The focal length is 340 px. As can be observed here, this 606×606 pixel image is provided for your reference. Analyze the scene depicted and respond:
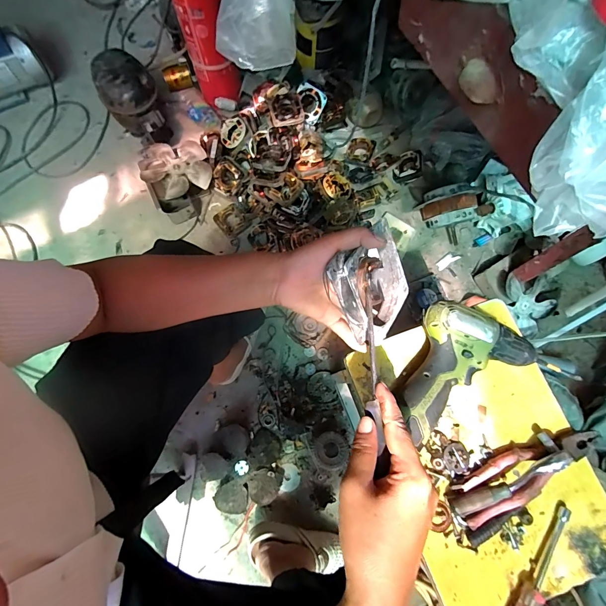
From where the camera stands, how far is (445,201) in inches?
34.29

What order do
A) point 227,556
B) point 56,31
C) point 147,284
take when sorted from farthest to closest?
point 56,31 → point 227,556 → point 147,284

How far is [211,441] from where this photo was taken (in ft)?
2.625

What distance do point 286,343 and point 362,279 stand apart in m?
0.533

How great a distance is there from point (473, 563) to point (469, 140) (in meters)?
0.957

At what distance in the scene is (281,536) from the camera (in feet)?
2.280

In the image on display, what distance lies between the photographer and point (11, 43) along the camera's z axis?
2.930ft

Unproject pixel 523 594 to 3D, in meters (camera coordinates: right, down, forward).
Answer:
(0.244, 0.323, 0.374)

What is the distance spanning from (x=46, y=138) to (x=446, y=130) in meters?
1.152

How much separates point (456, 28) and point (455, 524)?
0.559m

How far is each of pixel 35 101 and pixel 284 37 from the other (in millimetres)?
921

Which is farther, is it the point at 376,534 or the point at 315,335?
the point at 315,335

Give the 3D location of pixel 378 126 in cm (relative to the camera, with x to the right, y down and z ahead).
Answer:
(23.1, -54.3, 103.7)

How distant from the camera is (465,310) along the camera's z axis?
409 mm

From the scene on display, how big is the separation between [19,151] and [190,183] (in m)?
0.523

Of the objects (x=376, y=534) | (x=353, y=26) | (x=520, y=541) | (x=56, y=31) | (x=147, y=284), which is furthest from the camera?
(x=56, y=31)

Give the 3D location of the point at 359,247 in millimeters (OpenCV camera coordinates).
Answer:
(58, -57, 346)

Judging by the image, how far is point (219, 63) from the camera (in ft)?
2.970

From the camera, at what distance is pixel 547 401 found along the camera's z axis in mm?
427

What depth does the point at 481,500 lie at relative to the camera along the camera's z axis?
15.01 inches

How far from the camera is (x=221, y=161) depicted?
2.935ft

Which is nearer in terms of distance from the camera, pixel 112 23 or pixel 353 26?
pixel 353 26

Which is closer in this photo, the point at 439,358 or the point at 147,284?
the point at 147,284
